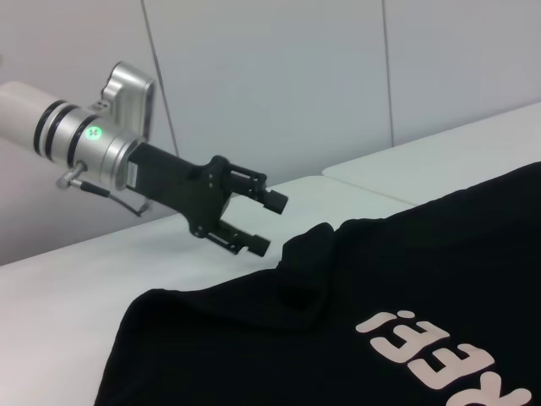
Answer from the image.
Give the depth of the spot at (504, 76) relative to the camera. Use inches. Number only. 40.1
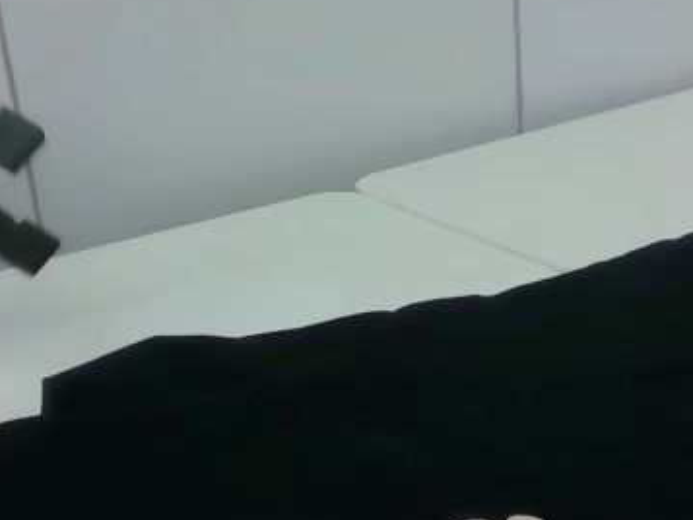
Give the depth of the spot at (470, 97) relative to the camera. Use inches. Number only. 37.0
